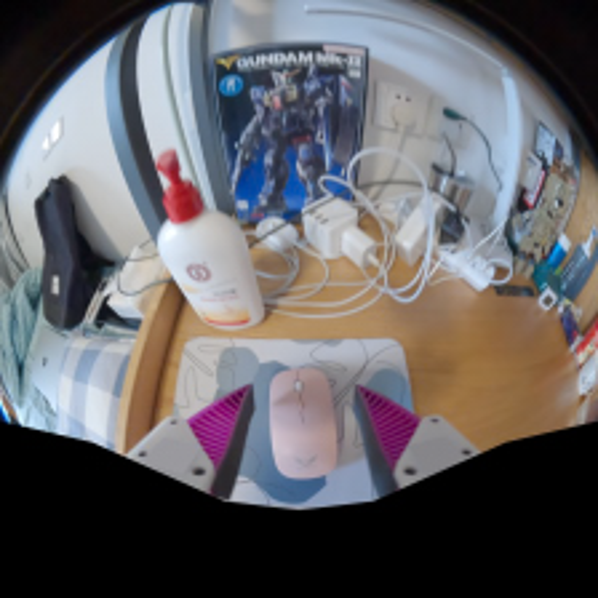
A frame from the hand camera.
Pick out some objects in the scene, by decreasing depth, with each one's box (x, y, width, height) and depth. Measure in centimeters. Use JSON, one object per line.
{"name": "white power adapter", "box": [256, 216, 43, 35], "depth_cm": 35.0}
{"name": "white power adapter", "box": [304, 200, 75, 67], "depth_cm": 29.2}
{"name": "white power strip", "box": [440, 251, 57, 40], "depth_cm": 28.0}
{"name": "white power adapter", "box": [395, 192, 51, 75], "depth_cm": 26.4}
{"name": "mouse pad", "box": [174, 336, 240, 171], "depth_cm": 24.7}
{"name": "pink computer mouse", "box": [270, 368, 66, 110], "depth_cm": 18.5}
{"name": "white pump bottle", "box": [158, 150, 106, 181], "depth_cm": 17.0}

